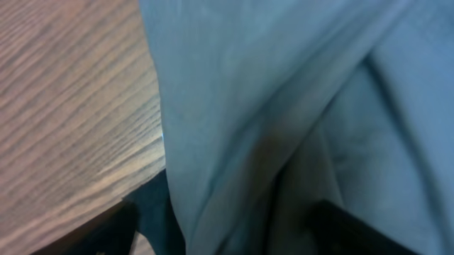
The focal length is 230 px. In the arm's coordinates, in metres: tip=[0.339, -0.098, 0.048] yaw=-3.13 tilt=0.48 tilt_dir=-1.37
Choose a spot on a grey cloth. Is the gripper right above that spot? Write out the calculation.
Grey cloth: at (306, 83)
Going straight down, the gripper lands at: (233, 182)
Gap right in the picture ≈ 0.044 m
Gap up in the picture ≈ 0.062 m
Picture right, in the arm's axes = (cos(yaw), sin(yaw)) = (cos(-3.13), sin(-3.13)) = (-1.000, -0.012)
Picture up, in the arm's axes = (-sin(yaw), cos(yaw)) = (0.012, -1.000)
Move = gap right × picture right + gap up × picture up = 0.044 × (-1.000, -0.012) + 0.062 × (0.012, -1.000) = (-0.043, -0.063) m
New position = tip + move = (0.339, -0.098) + (-0.043, -0.063) = (0.296, -0.161) m
Length of the move = √((-0.043)² + (-0.063)²) = 0.076 m
Lined up (within 0.02 m)? 0.076 ≥ 0.02, so no
